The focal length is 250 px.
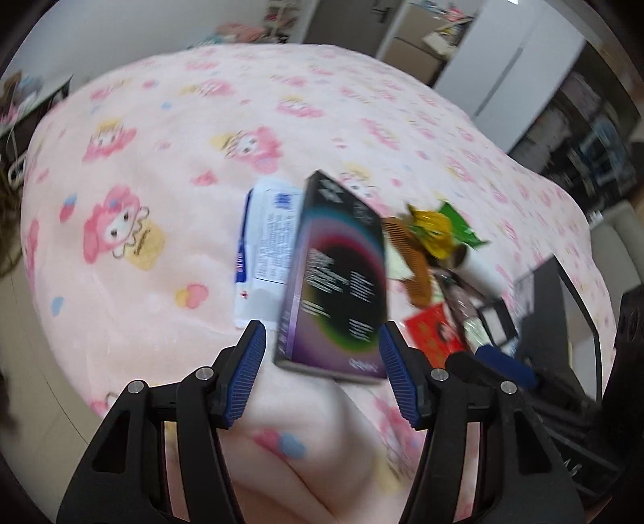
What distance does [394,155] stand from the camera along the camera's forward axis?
40.4cm

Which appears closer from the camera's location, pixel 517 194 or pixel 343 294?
pixel 343 294

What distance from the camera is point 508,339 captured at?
0.882ft

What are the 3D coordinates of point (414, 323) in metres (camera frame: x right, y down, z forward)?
(0.098, 0.063, 0.240)

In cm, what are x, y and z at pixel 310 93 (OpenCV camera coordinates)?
(-2.2, -35.2, 42.9)

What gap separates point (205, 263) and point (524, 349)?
0.417 metres

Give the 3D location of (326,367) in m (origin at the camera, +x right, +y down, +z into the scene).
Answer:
(0.004, 0.069, 0.155)

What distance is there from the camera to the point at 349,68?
702mm

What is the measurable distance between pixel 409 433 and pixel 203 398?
7.70 inches

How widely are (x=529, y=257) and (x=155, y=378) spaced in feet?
2.263

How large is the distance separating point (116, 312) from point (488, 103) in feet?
7.227

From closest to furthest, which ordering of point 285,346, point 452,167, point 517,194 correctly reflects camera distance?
point 285,346 → point 452,167 → point 517,194

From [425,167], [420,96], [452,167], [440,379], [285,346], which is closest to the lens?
[440,379]

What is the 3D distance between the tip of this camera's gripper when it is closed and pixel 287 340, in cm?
3.0

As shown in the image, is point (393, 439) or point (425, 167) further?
point (425, 167)

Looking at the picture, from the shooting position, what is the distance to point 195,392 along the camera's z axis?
0.063m

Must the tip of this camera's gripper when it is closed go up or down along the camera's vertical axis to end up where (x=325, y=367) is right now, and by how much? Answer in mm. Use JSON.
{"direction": "down", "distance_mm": 34}

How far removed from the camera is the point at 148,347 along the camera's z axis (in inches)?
5.22

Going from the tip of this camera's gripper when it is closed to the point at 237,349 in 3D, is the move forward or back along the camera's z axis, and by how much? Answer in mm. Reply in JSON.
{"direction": "back", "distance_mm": 41}

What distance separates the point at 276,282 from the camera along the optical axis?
0.185 metres

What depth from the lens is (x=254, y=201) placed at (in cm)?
22.2

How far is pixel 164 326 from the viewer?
0.145 metres

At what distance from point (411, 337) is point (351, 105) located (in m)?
0.489

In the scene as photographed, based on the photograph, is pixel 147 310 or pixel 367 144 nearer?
pixel 147 310

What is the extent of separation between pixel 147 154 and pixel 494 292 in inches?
19.11

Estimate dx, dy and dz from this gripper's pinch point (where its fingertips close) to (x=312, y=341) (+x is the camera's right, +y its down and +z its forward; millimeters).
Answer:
(-5, 17, 27)

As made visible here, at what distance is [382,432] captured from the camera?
0.160 meters
